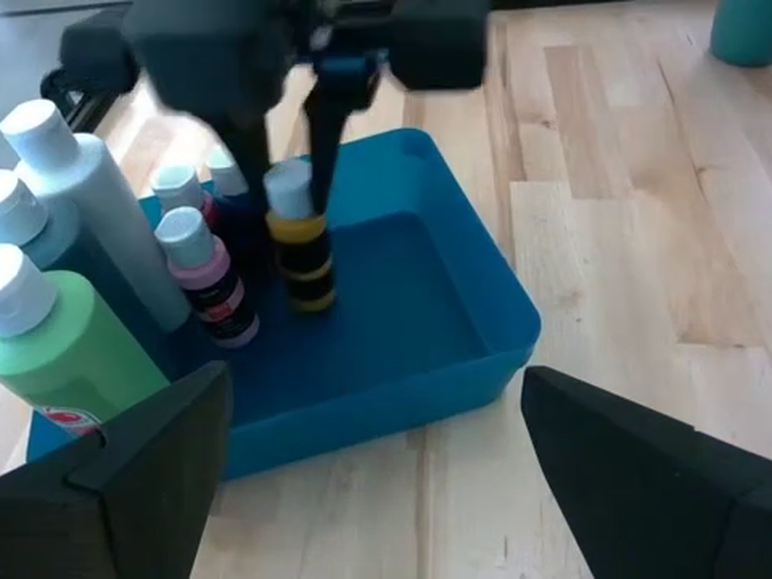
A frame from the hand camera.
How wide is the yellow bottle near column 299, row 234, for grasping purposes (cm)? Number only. 2.9
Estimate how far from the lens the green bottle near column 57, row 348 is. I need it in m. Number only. 0.189
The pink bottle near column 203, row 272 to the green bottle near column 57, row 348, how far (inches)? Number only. 4.1
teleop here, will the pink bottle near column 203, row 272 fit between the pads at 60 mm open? yes
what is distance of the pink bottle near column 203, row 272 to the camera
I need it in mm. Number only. 285
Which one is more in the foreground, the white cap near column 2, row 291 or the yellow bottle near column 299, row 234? white cap
